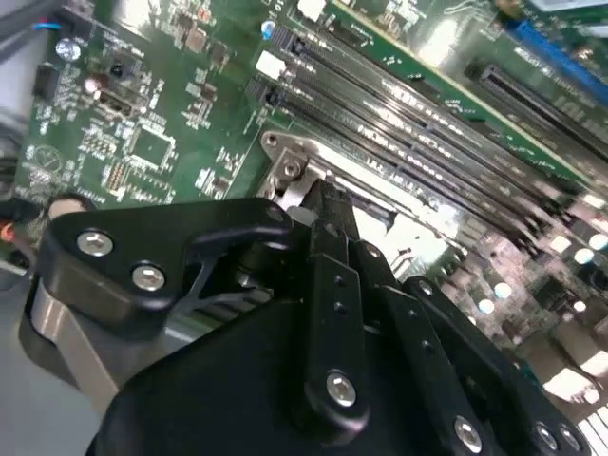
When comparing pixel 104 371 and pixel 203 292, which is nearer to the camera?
pixel 104 371

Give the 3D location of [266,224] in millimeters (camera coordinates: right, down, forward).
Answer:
(-10, 0, 104)

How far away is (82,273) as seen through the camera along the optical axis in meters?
0.06

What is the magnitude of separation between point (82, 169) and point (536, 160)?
0.20 metres

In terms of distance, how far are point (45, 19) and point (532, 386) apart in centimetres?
18.2

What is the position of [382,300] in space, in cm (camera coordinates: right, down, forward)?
(2.0, 1.9, 9.6)

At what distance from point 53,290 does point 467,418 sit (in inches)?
3.08

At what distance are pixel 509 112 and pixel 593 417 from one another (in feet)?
0.54

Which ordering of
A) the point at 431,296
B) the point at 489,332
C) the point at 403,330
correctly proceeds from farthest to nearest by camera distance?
the point at 489,332
the point at 431,296
the point at 403,330

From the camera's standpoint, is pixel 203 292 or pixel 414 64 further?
pixel 414 64

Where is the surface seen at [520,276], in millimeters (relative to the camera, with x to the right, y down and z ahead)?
(116, 27, 200)

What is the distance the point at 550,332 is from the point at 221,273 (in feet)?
0.67

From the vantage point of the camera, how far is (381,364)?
0.08m

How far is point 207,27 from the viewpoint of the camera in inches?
5.74

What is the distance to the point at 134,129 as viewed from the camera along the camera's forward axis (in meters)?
0.16

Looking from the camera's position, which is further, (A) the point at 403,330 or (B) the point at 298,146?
(B) the point at 298,146

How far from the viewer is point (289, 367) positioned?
0.231 feet

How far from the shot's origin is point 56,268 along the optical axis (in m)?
0.07

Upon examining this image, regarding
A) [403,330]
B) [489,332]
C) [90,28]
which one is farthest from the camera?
[489,332]

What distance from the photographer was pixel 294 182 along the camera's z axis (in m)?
0.17

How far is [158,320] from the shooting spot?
0.07 m

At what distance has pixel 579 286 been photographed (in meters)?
0.20
